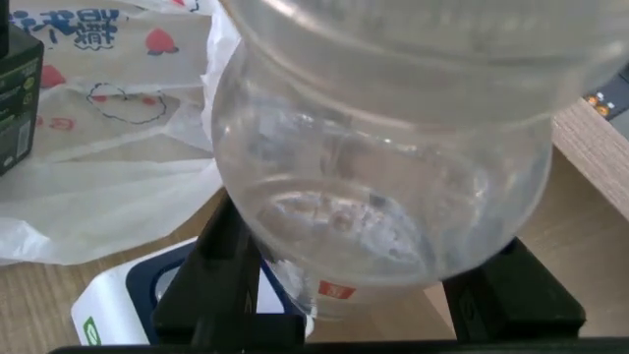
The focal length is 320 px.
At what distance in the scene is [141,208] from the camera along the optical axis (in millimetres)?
238

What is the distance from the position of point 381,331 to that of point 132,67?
38.0cm

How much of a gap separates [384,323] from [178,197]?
0.259 m

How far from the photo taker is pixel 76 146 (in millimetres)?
266

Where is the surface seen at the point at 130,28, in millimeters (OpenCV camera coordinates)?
(-177, -139, 305)

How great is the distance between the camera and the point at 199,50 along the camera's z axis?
34.2 cm

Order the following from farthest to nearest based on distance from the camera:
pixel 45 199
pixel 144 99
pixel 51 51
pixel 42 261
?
pixel 144 99
pixel 51 51
pixel 45 199
pixel 42 261

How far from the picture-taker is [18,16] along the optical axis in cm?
25.1

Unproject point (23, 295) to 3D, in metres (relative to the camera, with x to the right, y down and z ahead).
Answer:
(-0.173, 0.073, 0.188)

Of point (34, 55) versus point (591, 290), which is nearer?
point (34, 55)

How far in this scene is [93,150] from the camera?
0.272m

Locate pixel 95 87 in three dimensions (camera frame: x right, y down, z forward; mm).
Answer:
(-207, -81, 302)

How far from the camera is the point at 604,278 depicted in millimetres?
295

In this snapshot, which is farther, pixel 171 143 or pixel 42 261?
pixel 171 143

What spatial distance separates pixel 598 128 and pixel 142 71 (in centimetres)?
37.9

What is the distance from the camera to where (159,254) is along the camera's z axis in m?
0.193

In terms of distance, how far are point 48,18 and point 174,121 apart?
12.8cm

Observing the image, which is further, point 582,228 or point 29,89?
point 582,228

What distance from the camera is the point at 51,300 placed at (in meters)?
0.195

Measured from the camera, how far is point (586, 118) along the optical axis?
7.41 inches

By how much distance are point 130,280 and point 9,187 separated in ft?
0.409

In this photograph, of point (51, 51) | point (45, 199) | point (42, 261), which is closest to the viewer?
point (42, 261)

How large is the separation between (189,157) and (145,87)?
8.9 centimetres
